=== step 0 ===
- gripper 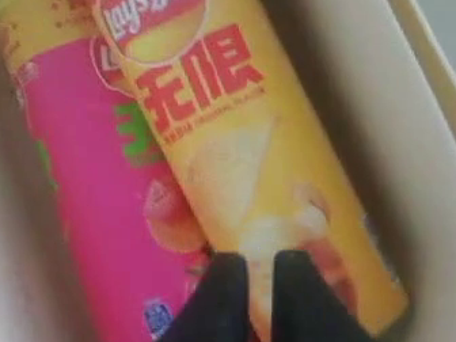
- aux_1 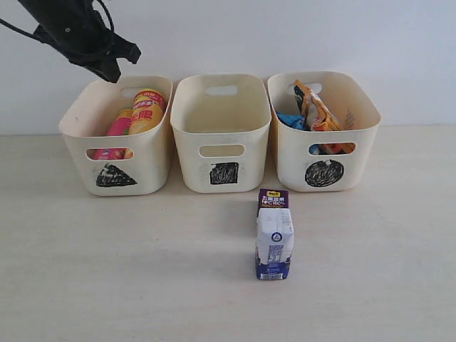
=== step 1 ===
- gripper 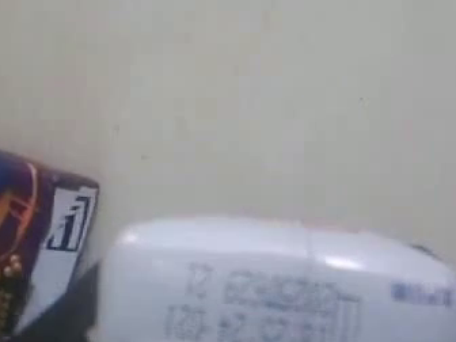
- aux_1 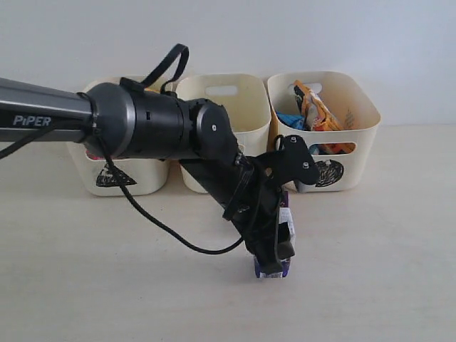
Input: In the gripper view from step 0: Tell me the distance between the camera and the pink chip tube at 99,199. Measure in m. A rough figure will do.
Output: 0.28 metres
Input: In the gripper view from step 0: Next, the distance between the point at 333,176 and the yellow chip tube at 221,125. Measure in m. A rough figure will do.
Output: 0.05 metres
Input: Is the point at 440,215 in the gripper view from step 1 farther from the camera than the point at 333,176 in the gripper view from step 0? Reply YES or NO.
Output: NO
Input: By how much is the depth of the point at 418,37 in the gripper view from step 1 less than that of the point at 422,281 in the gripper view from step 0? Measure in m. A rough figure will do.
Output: 0.05 metres
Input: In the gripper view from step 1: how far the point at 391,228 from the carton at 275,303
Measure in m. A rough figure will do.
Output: 0.11 metres
